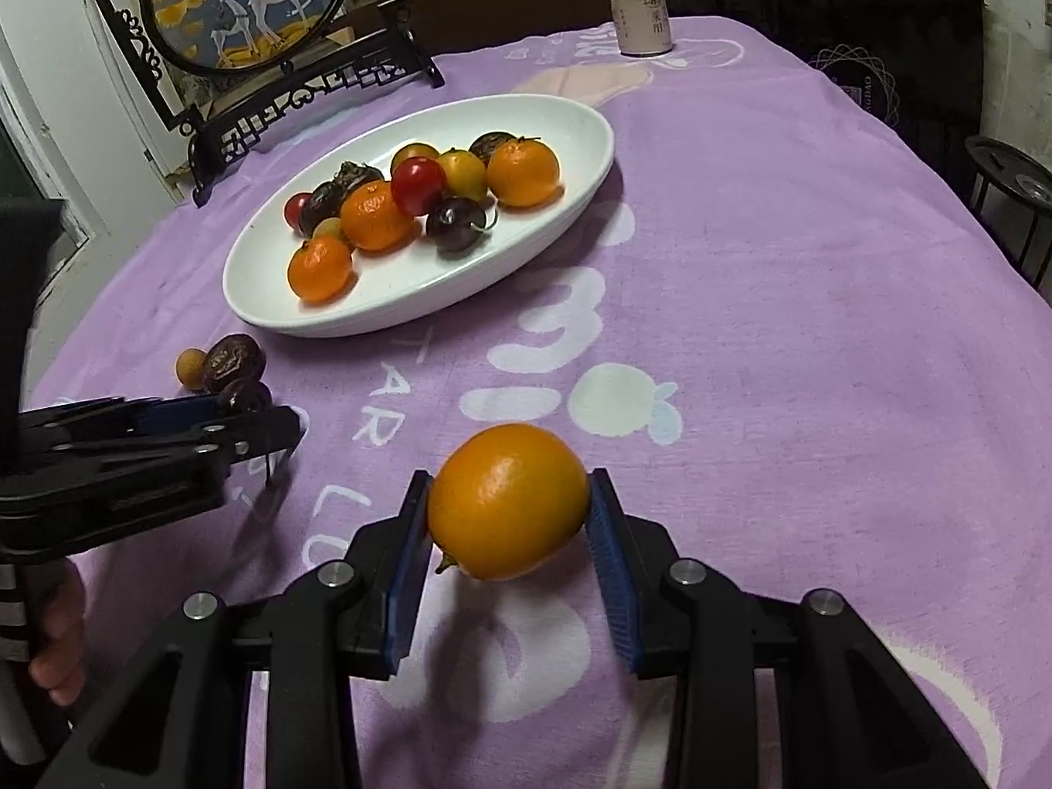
### The kumquat width?
The kumquat: about 0.038 metres.

### Order the plate and the cloth by distance to the camera: which is closest?
The cloth.

### Using depth, how far is the plate at (575, 129) from the cloth at (790, 321)?
Roughly 0.189 metres in a straight line.

